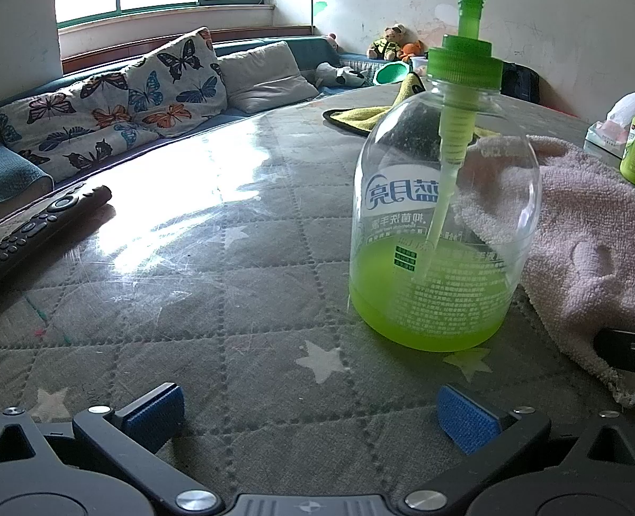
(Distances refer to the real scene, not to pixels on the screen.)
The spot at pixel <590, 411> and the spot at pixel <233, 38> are 108 inches apart.
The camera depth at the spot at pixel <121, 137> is 53 inches.
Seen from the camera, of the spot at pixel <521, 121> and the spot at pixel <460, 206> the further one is the spot at pixel <521, 121>.
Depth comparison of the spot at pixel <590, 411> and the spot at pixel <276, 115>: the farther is the spot at pixel <276, 115>.
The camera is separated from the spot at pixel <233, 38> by 90 inches.
